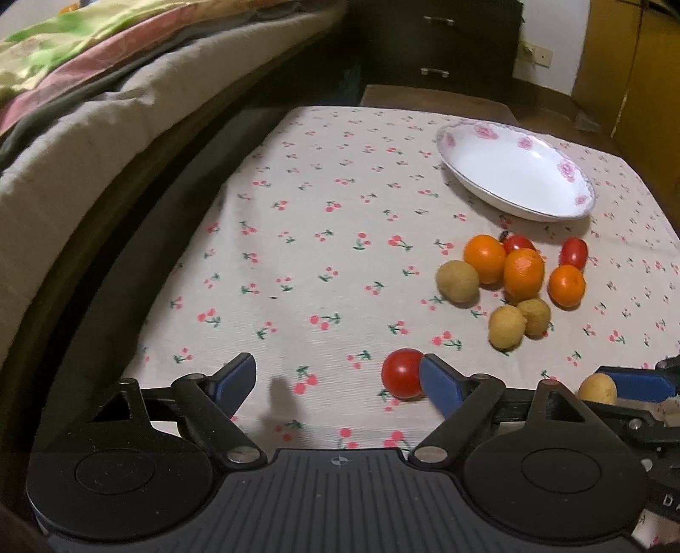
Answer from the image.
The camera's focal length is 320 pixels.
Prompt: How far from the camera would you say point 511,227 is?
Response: That's 26.3 cm.

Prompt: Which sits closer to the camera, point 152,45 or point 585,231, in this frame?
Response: Point 152,45 is nearer the lens.

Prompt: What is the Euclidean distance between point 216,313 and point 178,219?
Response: Just about 9.6 cm.

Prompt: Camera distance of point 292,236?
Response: Point 292,236 sits about 25.6 cm away.

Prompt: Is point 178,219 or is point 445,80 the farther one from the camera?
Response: Point 445,80, I'd say.

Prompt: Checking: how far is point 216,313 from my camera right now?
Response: Somewhere near 20.9 cm.

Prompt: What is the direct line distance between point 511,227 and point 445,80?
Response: About 93.6 cm, straight-line.

